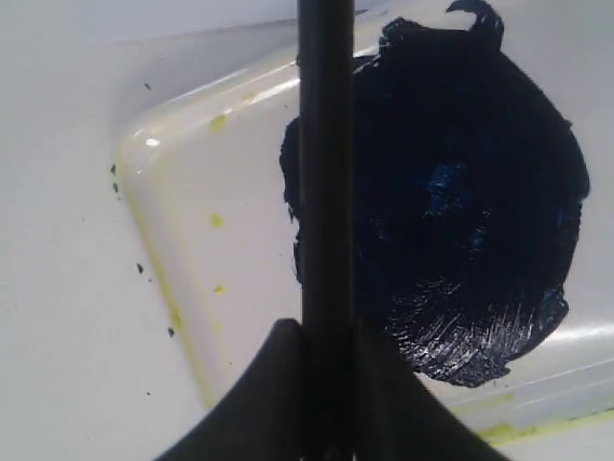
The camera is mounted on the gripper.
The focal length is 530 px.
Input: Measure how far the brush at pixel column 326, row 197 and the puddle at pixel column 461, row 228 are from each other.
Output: 15.2cm or so.
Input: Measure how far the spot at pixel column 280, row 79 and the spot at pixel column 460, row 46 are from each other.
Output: 8.1cm or so.
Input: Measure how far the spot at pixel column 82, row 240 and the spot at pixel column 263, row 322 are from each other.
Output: 10.5cm or so.
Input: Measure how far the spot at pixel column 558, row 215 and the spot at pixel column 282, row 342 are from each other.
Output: 16.8cm or so.
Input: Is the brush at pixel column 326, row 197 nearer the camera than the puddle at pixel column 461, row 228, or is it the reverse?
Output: The brush is in front.
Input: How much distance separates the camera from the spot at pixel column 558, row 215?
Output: 22.5cm from the camera.
